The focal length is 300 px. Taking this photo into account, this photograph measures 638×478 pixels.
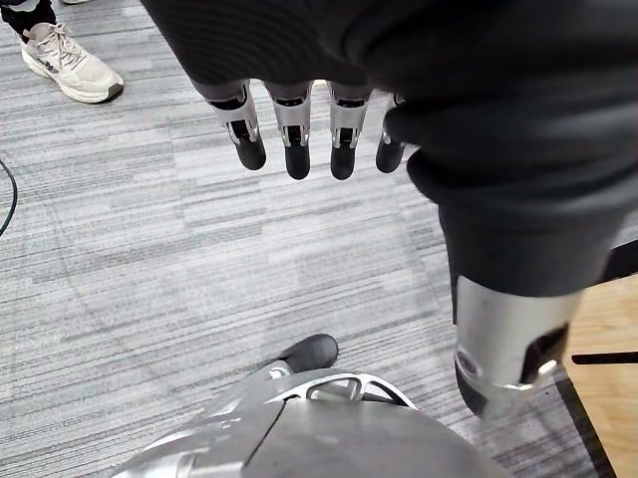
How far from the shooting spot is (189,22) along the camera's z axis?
69 millimetres

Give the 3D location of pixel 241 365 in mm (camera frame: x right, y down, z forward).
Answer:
(-163, 223, 570)

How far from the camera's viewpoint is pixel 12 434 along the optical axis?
49.4 centimetres

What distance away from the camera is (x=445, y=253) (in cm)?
70.1

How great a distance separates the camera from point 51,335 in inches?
21.80

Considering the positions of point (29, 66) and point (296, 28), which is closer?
point (296, 28)

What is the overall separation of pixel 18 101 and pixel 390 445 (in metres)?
1.090

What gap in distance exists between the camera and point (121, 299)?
23.28 inches

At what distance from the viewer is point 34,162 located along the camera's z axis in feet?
2.220

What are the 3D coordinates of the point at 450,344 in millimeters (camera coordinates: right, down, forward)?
(254, 199, 626)

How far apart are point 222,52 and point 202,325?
59.2 centimetres

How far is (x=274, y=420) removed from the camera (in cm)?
19.1

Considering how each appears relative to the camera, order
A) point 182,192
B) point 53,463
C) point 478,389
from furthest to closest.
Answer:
point 182,192 > point 53,463 > point 478,389

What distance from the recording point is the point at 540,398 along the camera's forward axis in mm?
612

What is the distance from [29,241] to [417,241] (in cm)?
82.2

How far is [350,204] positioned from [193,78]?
643 millimetres

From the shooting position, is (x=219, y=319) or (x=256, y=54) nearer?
(x=256, y=54)

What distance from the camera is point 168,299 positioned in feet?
1.973

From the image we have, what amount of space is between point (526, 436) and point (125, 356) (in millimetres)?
773

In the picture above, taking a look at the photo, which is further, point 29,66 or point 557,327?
point 29,66

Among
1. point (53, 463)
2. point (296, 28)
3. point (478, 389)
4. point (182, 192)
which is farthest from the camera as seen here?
point (182, 192)

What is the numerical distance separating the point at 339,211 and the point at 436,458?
1.957ft

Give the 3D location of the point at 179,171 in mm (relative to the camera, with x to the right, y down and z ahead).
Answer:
(-349, -180, 712)
